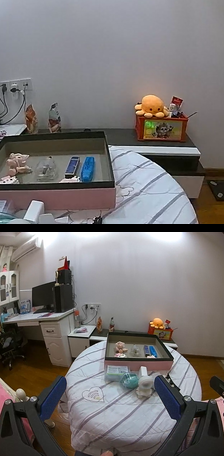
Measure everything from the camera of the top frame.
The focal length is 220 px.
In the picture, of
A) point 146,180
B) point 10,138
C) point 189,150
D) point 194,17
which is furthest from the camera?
point 194,17

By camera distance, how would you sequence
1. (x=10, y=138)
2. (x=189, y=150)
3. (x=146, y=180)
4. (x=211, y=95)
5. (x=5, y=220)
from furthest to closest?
(x=211, y=95)
(x=189, y=150)
(x=10, y=138)
(x=146, y=180)
(x=5, y=220)

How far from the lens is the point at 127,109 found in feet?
5.204

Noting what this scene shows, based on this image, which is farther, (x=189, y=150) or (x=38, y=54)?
(x=38, y=54)

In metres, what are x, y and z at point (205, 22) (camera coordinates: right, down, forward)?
(0.685, -0.679, 1.413)

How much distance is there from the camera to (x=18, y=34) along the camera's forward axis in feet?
4.628

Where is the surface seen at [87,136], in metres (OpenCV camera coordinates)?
(-0.064, 0.067, 0.584)

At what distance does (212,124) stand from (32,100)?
1378mm

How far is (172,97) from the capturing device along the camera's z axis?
1.567 meters

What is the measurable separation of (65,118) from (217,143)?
1231 millimetres

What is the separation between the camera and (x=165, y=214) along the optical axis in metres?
0.362

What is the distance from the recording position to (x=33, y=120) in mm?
1421

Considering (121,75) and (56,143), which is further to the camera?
(121,75)

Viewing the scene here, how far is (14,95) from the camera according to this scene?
1.519 meters

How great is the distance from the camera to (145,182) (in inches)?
17.93

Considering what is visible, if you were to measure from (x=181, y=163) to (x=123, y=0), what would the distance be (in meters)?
1.116

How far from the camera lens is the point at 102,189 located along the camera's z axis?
36.7 centimetres

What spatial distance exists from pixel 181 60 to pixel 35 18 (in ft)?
3.371

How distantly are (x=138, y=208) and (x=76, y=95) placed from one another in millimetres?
1243

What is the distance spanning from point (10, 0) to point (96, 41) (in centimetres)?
69.1

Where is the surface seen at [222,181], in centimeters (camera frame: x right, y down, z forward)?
(96.2, 51.9, 164.5)

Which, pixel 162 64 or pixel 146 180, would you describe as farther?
pixel 162 64

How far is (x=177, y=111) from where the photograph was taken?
4.928 feet
